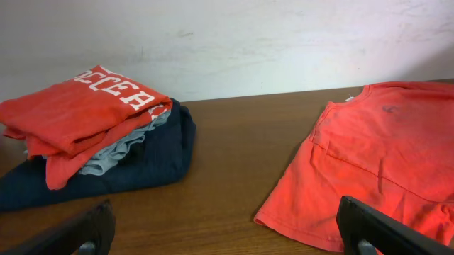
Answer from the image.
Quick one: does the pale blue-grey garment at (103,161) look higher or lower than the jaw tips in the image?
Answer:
In the image, the pale blue-grey garment at (103,161) appears higher than the jaw tips.
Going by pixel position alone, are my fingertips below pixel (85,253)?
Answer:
No.
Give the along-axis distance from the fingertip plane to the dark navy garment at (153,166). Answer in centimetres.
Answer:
The approach depth from the fingertips to the dark navy garment at (153,166) is about 20.5 cm.
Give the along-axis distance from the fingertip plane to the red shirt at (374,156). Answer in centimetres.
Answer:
The approach depth from the fingertips to the red shirt at (374,156) is about 24.8 cm.
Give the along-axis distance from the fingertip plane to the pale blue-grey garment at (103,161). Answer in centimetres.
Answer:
The approach depth from the fingertips to the pale blue-grey garment at (103,161) is about 19.1 cm.
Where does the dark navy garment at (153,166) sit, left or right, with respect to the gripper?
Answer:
Measured against the claw, the dark navy garment at (153,166) lies left.
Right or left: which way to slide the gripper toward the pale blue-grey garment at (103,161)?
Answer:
Horizontally, the pale blue-grey garment at (103,161) is offset from the gripper to the left.
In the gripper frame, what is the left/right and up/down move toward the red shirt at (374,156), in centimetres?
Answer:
Aligning the claw with the red shirt at (374,156) in gripper coordinates takes 24.1 cm to the right and 13.5 cm down.
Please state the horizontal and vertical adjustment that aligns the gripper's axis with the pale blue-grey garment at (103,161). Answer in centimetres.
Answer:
To center the pale blue-grey garment at (103,161) on the tool axis, the gripper moves 17.1 cm to the left and 10.8 cm down.
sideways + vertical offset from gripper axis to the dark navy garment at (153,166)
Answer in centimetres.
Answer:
To center the dark navy garment at (153,166) on the tool axis, the gripper moves 10.8 cm to the left and 12.6 cm down.
